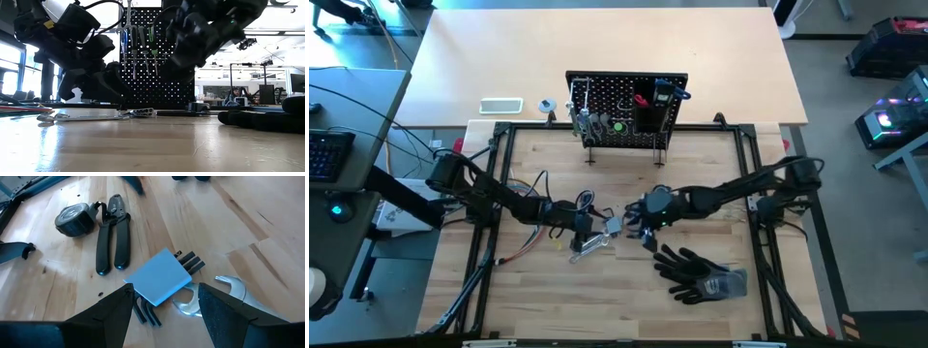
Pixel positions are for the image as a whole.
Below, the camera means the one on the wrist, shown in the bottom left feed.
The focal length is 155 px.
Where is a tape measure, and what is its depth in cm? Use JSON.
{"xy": [73, 218], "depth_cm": 22.9}
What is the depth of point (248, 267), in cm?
13.6
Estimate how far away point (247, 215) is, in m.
0.167
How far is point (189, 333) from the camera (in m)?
0.124
